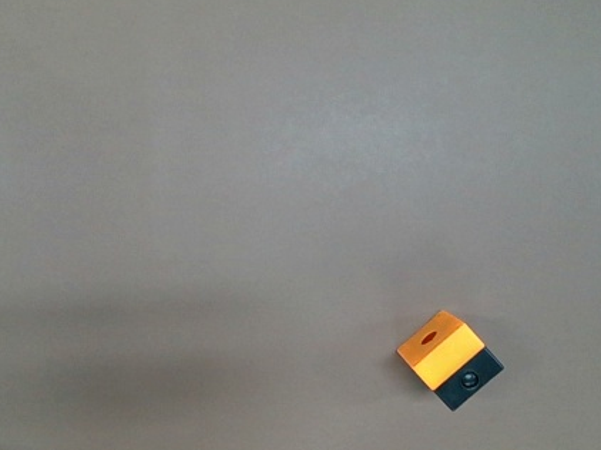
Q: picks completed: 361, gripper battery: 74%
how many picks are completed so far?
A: 361 picks have been completed.
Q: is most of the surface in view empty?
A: Yes, most of the surface is empty.
Q: is the orange square block @ (449, 356) closer than 100 cm to the camera
(Y/N)
A: Y
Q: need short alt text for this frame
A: Small two-tone block on a bare surface
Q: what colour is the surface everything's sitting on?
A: Plain grey
